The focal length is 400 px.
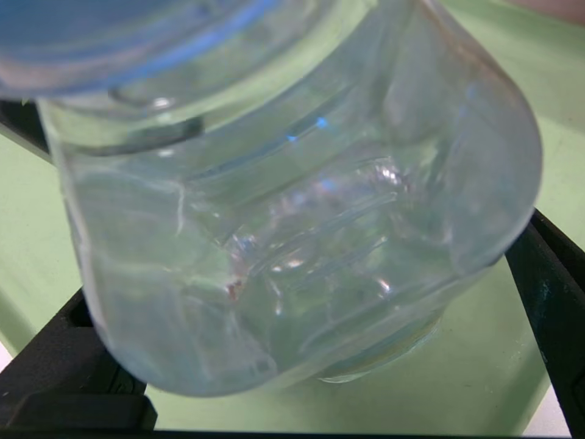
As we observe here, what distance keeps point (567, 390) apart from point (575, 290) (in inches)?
0.82

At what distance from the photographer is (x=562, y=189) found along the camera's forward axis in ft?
0.52

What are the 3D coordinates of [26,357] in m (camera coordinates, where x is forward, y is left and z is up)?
(0.068, 0.045, -0.023)

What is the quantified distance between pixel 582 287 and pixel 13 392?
10.7 cm

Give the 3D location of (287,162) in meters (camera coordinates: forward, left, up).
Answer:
(0.168, 0.002, 0.024)

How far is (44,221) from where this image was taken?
0.723 ft

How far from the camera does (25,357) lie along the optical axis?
0.07 meters

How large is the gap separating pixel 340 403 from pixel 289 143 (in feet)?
0.36

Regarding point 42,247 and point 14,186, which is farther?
point 14,186

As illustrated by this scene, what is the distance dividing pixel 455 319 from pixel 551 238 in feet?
0.23

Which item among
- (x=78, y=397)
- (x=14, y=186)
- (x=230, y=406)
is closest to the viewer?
(x=78, y=397)

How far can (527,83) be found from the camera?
0.18m

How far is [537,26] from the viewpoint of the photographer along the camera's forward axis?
0.600 ft

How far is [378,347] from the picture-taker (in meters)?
0.15

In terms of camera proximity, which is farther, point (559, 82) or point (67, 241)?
point (67, 241)

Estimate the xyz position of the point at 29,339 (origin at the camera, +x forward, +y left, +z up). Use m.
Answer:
(0.195, 0.128, -0.058)

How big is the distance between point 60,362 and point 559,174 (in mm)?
183

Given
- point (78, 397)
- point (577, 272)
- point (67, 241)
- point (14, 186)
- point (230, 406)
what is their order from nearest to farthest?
1. point (78, 397)
2. point (577, 272)
3. point (230, 406)
4. point (67, 241)
5. point (14, 186)

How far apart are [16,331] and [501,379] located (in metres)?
0.22

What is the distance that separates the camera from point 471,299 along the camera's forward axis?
15.4 cm

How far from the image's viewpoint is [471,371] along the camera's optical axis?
0.14 meters

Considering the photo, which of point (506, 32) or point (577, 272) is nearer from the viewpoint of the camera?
point (577, 272)

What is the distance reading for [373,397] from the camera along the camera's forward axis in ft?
0.49
